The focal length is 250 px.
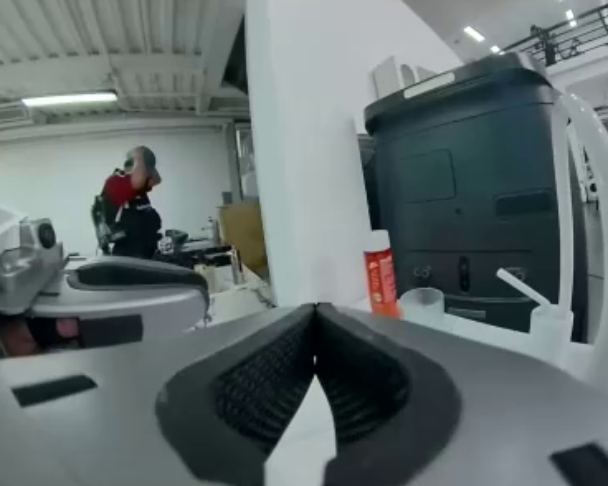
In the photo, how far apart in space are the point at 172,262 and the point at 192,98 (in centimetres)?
286.3

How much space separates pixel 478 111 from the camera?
1.399ft

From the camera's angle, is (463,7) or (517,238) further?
(463,7)

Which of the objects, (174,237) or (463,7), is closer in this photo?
(174,237)

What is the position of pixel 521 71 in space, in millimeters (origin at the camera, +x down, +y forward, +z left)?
(-320, 320, -447)

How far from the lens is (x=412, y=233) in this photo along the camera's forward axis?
2.087 feet

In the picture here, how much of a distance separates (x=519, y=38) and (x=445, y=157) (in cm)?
608.6

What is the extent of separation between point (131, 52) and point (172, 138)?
5.269 ft

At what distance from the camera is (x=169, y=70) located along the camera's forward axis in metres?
2.162

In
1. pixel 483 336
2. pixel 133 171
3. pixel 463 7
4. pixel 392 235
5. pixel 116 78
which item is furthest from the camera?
pixel 463 7

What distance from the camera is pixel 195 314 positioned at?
5.68 inches

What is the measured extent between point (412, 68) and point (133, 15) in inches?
100.93

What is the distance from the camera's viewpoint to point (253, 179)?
7.817 feet

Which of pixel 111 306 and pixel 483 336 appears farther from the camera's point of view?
pixel 483 336

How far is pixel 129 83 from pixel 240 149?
2008 millimetres

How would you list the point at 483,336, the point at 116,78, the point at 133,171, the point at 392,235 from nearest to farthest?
1. the point at 483,336
2. the point at 392,235
3. the point at 133,171
4. the point at 116,78

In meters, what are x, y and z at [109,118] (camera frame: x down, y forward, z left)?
(-1.747, 3.028, 3.088)

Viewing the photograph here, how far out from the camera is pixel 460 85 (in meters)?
0.400

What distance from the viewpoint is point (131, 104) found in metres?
3.025

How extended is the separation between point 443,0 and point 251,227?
6.381m

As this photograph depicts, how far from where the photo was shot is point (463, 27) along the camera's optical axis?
3.532 m

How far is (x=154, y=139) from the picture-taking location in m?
3.342

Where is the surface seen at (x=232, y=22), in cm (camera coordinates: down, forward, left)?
(-179.6, 152.9, 65.1)
